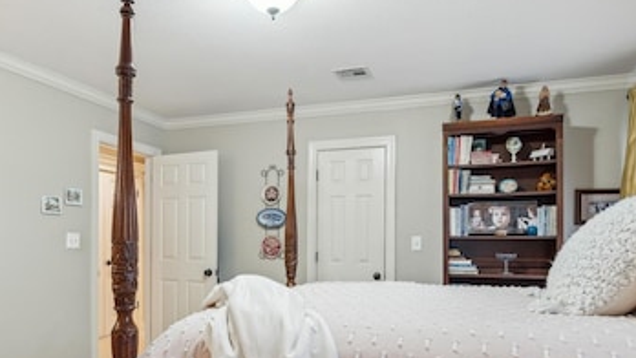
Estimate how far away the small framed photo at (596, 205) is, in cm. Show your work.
Opposite edges: (574, 199), (620, 199)
Physical size ≈ 35.7 cm
Size in the image = 620 - 574 = 46 px
Focal length ≈ 470 px
Distance = focal length * physical size / size in the image = 470 * 35.7 / 46 = 364.8 cm
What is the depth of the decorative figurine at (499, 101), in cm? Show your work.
Opposite edges: (502, 80), (501, 118)
Physical size ≈ 29.1 cm
Size in the image = sqrt((502 - 501)^2 + (118 - 80)^2) = 38 px
Distance = focal length * physical size / size in the image = 470 * 29.1 / 38 = 359.9 cm
